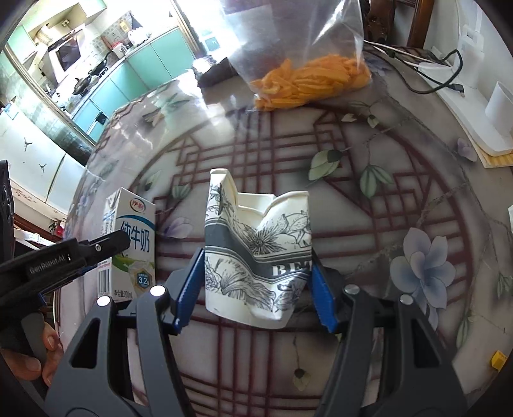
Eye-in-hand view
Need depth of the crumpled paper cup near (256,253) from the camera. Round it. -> 0.10m or so.
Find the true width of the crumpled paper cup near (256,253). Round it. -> Looks like 0.06m.
